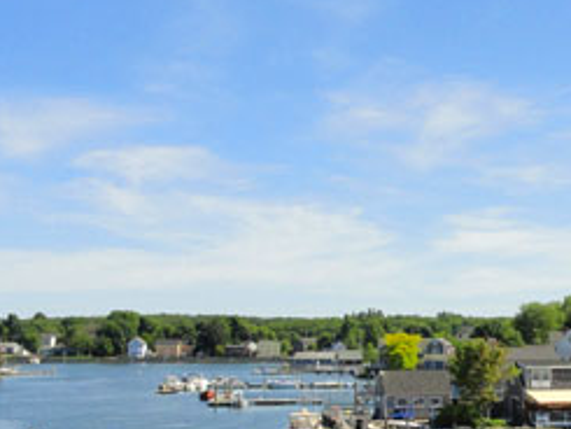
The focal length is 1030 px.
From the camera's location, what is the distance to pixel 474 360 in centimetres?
6862

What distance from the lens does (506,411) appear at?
70.3m

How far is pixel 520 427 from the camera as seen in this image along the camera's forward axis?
65488mm

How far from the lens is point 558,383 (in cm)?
6976

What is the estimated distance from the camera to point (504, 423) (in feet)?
225

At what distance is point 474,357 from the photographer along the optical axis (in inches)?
2702

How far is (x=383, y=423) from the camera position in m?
68.3
